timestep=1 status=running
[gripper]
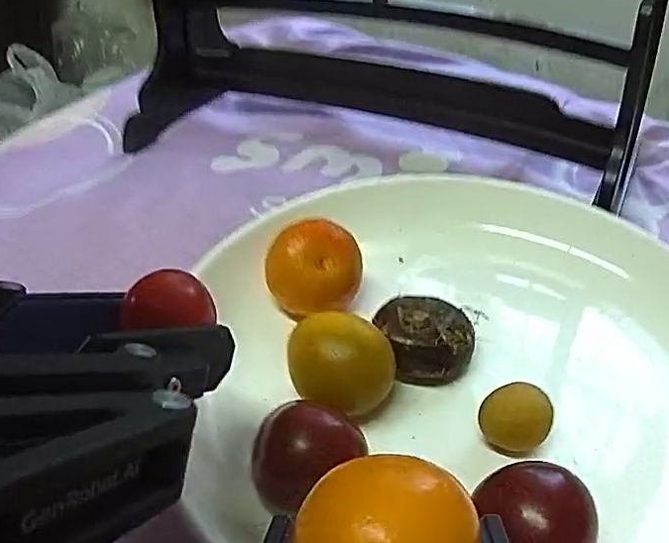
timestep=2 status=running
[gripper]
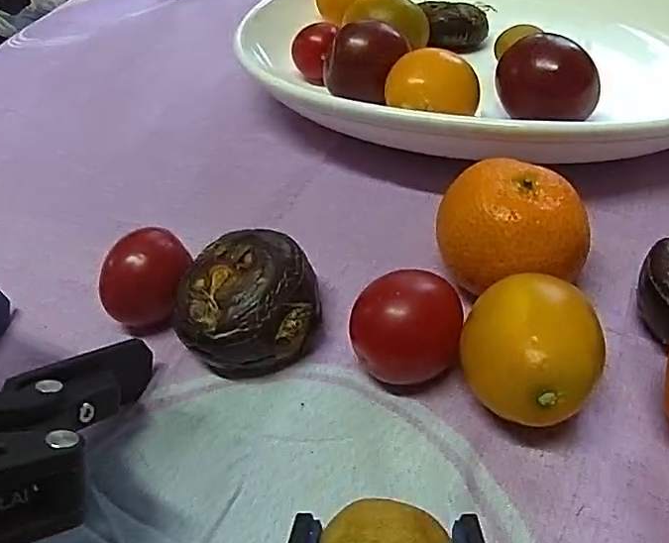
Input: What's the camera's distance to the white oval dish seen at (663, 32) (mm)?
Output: 296mm
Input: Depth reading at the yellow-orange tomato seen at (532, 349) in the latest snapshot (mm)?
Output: 130mm
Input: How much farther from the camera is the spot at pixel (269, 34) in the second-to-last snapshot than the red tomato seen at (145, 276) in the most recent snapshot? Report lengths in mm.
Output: 408mm
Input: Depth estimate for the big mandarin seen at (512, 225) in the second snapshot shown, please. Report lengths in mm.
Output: 158mm
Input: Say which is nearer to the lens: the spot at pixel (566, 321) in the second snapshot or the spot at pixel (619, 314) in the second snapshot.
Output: the spot at pixel (566, 321) in the second snapshot
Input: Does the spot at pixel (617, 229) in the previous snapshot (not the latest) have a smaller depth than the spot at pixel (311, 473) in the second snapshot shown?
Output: no
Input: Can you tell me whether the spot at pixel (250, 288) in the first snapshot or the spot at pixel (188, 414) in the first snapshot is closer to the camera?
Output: the spot at pixel (188, 414) in the first snapshot
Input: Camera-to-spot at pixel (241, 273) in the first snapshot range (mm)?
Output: 278mm
